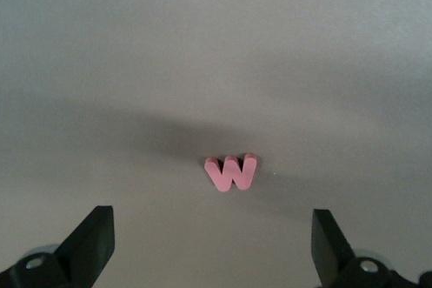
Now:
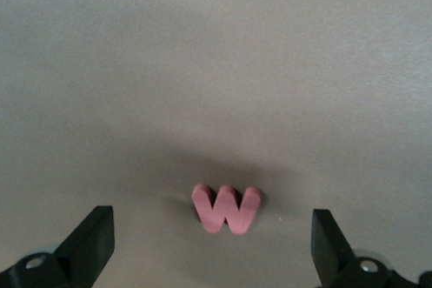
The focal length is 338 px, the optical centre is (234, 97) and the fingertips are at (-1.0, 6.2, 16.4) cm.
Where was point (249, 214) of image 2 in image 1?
[251, 174]
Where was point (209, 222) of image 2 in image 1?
[220, 183]
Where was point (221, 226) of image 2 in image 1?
[230, 186]
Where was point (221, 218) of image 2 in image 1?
[229, 180]
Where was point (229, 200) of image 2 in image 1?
[234, 167]
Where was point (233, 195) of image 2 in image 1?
[236, 162]
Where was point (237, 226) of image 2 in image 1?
[243, 184]
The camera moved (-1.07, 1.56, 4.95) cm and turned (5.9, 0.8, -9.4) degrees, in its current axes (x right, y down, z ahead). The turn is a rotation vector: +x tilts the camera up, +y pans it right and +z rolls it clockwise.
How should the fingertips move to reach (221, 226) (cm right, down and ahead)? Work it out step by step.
In image 1: (230, 186)
Lens distortion: small, but the point shifts too little to triangulate reliably
Depth by eye ~ 17.8 cm
Right of the camera = (x - centre x) * depth / focal length = (221 - 234) * 17.8 / 338 = -0.7 cm
Down from the camera = (y - centre y) * depth / focal length = (226 - 97) * 17.8 / 338 = 6.8 cm
From the fingertips = (right, down, depth) - fingertips = (-0.7, 6.8, 17.8) - (-1.0, 6.2, 16.4) = (0.3, 0.6, 1.4) cm
Would the fingertips close on that exact spot? maybe
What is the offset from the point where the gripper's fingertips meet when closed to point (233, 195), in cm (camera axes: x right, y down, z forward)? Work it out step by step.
In image 1: (236, 162)
Lens distortion: small, but the point shifts too little to triangulate reliably
Depth by eye ~ 17.6 cm
Right of the camera = (x - centre x) * depth / focal length = (233 - 234) * 17.6 / 338 = -0.1 cm
Down from the camera = (y - centre y) * depth / focal length = (195 - 97) * 17.6 / 338 = 5.1 cm
From the fingertips = (right, down, depth) - fingertips = (-0.1, 5.1, 17.6) - (-1.0, 6.2, 16.4) = (0.9, -1.1, 1.2) cm
Would the fingertips close on that exact spot? maybe
